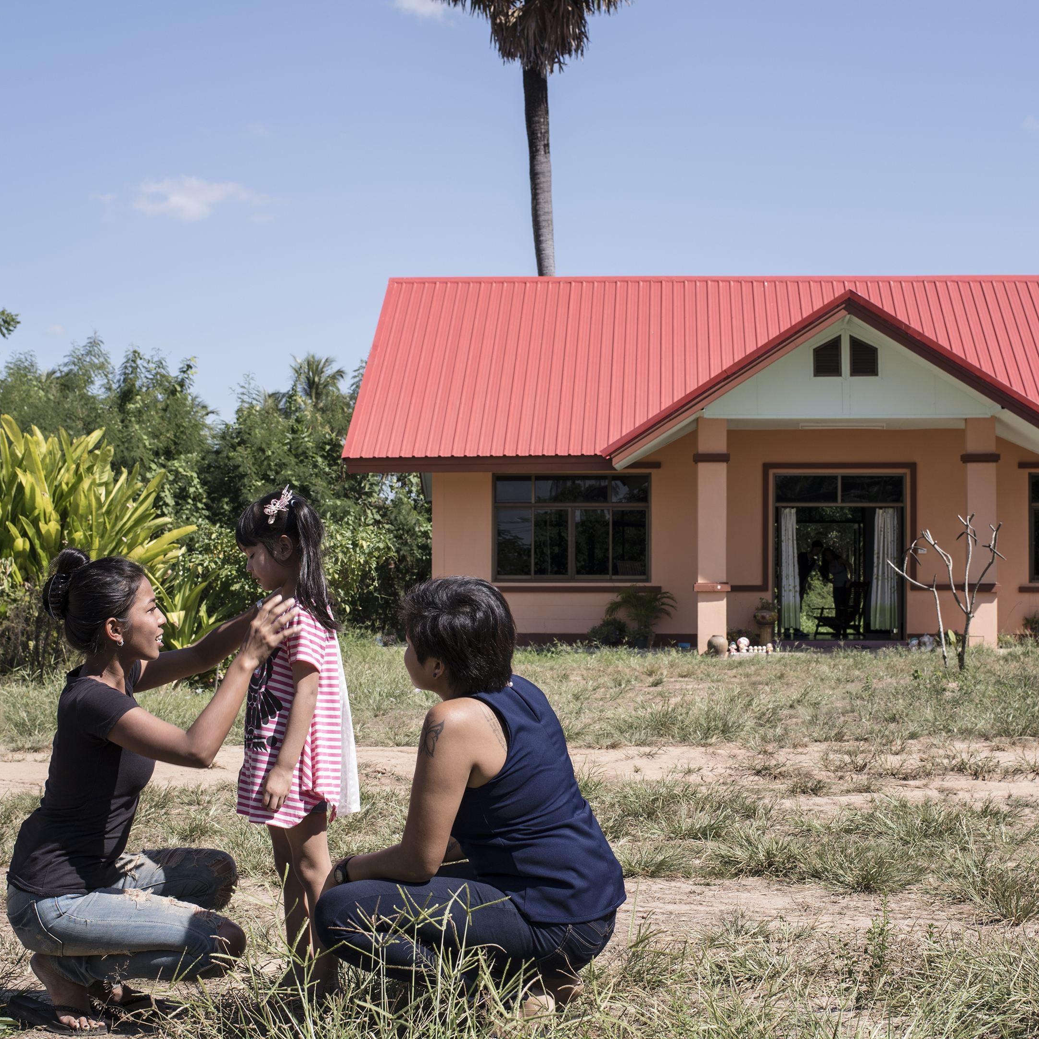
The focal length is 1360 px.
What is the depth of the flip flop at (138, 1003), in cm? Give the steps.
Opposite edges: (103, 1003), (184, 1009)
True size ≈ 23.0 cm
Size in the image = √((184 - 103)² + (1009 - 1003)²) = 81 px
Depth = focal length × true size / size in the image = 1360 × 23.0 / 81 = 386.2 cm
